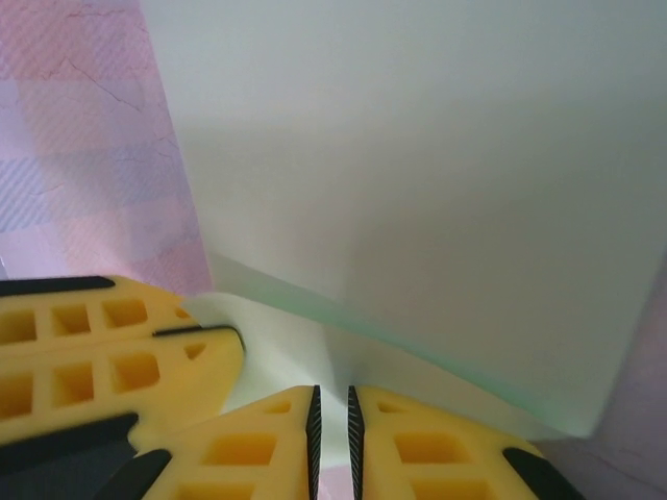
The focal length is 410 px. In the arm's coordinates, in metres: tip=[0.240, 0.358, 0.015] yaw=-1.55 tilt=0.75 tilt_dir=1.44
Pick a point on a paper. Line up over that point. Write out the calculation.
Paper: pixel (443, 167)
Spot straight below the gripper: (342, 400)
Gap right in the image ≈ 0.020 m
Gap up in the image ≈ 0.055 m
Image right, in the arm's axes = (cos(yaw), sin(yaw)) = (cos(-1.55), sin(-1.55)) = (0.021, -1.000)
Image up, in the arm's axes = (-sin(yaw), cos(yaw)) = (1.000, 0.021)
Move = gap right × image right + gap up × image up = 0.020 × (0.021, -1.000) + 0.055 × (1.000, 0.021) = (0.055, -0.019) m
New position = tip + move = (0.240, 0.358) + (0.055, -0.019) = (0.295, 0.339) m
Distance to move = √(0.055² + (-0.019)²) = 0.058 m
Already lined up (within 0.02 m)? 0.058 ≥ 0.02, so no
